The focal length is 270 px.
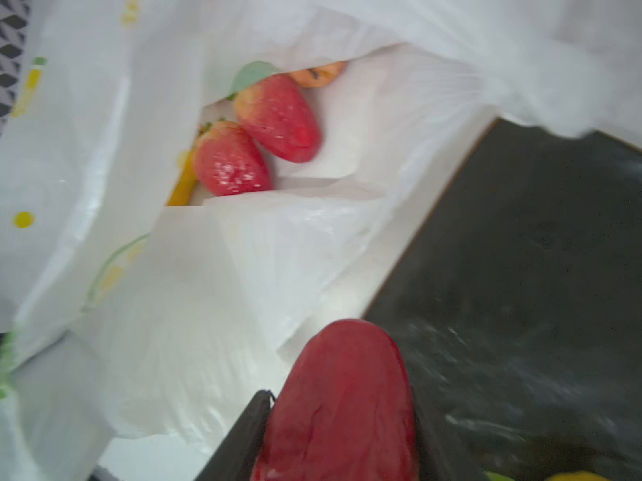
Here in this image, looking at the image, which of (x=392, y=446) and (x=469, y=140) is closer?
(x=392, y=446)

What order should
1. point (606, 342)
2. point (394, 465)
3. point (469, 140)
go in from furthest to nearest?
point (469, 140) > point (606, 342) > point (394, 465)

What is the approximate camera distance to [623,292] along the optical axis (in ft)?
0.483

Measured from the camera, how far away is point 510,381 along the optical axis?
0.163 meters

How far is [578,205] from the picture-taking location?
0.157 metres

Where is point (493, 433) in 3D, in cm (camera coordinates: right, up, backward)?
(10.3, -10.8, -16.3)

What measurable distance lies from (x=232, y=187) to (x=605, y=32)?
0.262 meters

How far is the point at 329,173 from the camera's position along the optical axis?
0.222m

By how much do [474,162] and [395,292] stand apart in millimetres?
95

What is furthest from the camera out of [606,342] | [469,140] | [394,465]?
[469,140]

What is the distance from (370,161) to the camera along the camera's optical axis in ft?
0.696

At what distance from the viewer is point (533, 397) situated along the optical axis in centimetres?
15.9

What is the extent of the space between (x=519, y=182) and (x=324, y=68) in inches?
5.96

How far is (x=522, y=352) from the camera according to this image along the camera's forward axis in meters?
0.162

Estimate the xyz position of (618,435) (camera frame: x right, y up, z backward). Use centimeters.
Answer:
(15.7, -9.7, -14.5)

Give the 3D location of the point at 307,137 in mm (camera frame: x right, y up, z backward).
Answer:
(-10, 75, -211)

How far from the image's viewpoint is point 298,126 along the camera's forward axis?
0.206m

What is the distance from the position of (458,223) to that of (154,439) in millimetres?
330

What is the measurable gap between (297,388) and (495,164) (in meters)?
0.174

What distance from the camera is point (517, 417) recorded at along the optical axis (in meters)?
0.160

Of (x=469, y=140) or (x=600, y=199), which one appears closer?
(x=600, y=199)

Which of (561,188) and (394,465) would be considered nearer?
(394,465)

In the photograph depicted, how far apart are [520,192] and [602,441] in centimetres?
13.4
